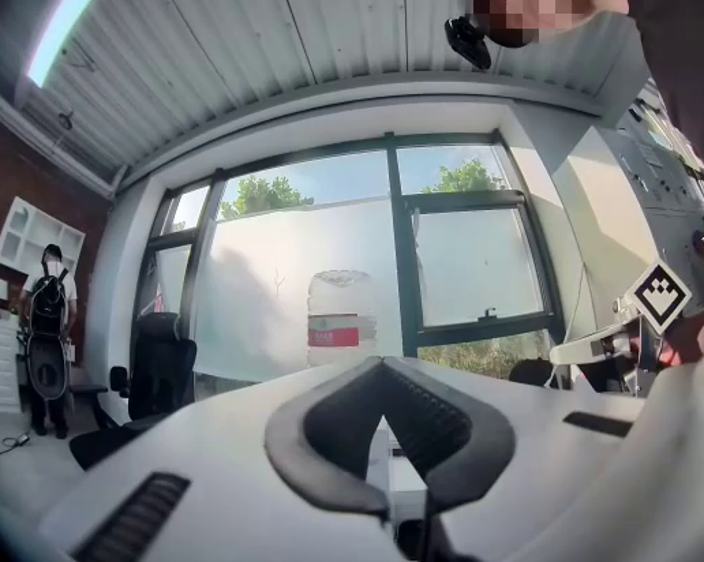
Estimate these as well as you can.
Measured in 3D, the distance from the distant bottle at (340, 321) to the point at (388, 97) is 1.557 m.
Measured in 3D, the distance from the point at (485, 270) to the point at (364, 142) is 1.335 m.
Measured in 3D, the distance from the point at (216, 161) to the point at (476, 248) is 2.348 m.
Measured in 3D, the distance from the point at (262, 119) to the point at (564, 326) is 2.574 m.
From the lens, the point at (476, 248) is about 1.097 m away.
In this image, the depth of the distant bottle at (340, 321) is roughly 0.630 m.
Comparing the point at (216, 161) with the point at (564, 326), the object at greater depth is the point at (216, 161).
